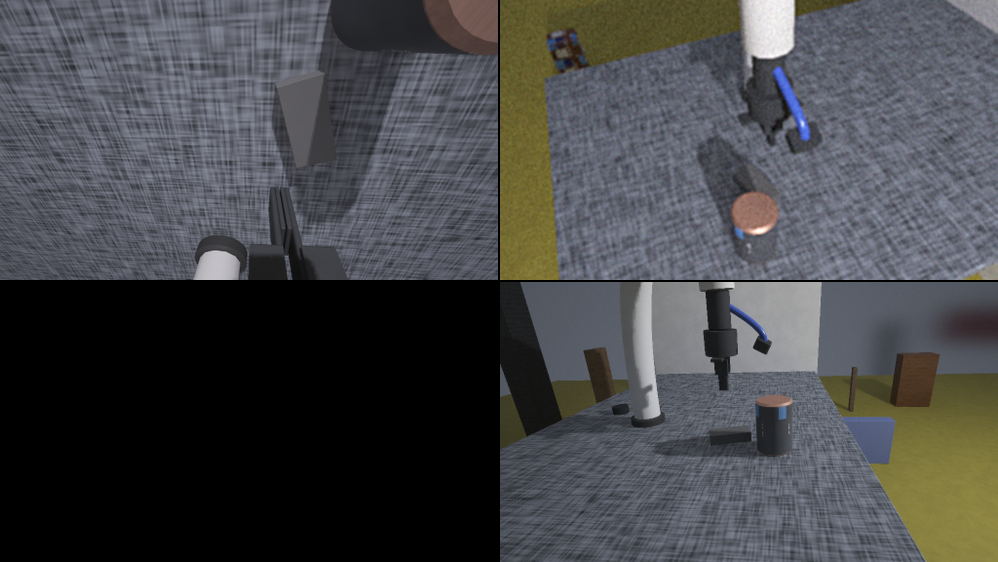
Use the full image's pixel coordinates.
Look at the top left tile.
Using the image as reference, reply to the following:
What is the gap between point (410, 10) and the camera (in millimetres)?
74

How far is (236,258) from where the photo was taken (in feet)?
0.966

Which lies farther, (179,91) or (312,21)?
(179,91)

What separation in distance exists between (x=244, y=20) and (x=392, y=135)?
198mm

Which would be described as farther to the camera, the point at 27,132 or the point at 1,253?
the point at 1,253

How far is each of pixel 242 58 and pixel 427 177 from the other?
26.2 cm

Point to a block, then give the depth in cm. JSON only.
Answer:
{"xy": [308, 118], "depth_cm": 17.6}

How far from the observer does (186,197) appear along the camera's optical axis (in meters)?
0.271

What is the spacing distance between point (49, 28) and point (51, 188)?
0.797ft

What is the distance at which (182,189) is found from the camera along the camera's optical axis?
0.869 feet

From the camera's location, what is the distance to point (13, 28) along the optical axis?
18.3 cm

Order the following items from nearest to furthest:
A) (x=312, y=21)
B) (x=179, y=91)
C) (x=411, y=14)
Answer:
(x=411, y=14), (x=312, y=21), (x=179, y=91)

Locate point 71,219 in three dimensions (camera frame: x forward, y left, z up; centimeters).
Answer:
(31.8, 31.3, -13.9)

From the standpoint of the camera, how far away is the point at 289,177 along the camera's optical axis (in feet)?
0.783

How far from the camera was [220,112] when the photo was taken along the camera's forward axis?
0.205 meters

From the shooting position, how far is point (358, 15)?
111 millimetres

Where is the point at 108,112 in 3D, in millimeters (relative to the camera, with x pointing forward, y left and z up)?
(217, 168, 33)

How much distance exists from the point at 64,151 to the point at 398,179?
1.462 feet
